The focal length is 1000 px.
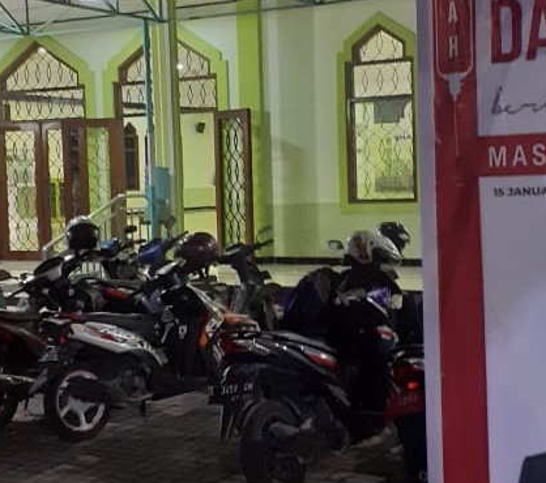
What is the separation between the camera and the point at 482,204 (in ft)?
11.7

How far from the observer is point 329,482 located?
532 cm

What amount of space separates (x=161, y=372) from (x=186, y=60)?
885 cm

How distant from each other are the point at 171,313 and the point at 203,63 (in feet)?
27.5

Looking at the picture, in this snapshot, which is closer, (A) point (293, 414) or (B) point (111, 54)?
(A) point (293, 414)

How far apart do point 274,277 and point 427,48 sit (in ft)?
30.7

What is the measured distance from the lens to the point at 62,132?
1439 centimetres

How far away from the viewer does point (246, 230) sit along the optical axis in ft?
46.9

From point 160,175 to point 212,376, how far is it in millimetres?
6077

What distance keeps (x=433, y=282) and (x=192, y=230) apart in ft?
37.7

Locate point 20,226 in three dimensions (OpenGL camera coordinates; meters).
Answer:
(-3.90, 0.23, -15.38)

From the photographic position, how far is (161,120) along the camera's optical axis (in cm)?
1278

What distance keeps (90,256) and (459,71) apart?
179 inches

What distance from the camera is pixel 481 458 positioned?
3666 mm

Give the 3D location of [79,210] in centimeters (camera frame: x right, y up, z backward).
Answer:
(-282, 45, -1450)

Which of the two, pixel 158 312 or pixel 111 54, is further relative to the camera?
pixel 111 54

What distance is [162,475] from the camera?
558cm

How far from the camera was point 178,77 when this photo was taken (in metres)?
12.9

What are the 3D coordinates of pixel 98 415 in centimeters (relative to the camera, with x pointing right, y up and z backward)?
(-109, -109, -631)

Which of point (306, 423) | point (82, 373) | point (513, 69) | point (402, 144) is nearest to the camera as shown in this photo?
point (513, 69)

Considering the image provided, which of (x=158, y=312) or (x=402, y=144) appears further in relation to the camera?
(x=402, y=144)

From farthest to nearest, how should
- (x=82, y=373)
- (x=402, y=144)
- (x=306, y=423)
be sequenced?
(x=402, y=144)
(x=82, y=373)
(x=306, y=423)

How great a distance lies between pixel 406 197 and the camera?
523 inches
